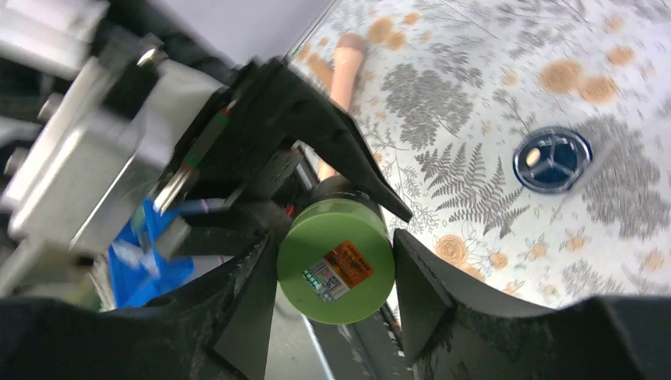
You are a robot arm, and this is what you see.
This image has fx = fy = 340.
How far from the camera would you say the spot at (x=291, y=321) is (cm)? Just the number.
=> 55.9
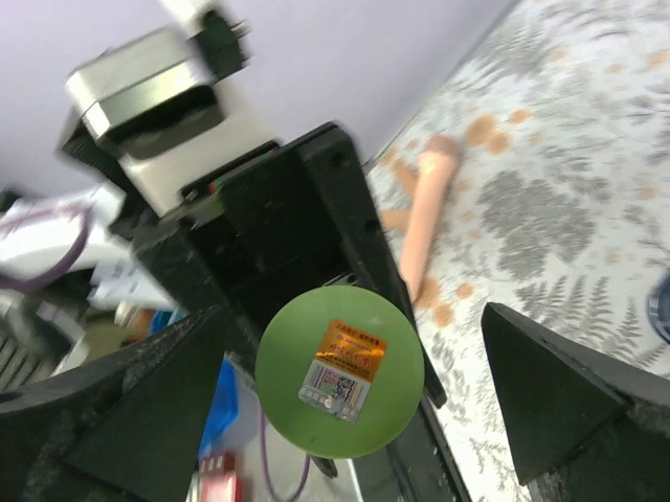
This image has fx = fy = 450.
How far from the camera would you say the spot at (x=515, y=388) is (cm)? Just the number.
=> 11.6
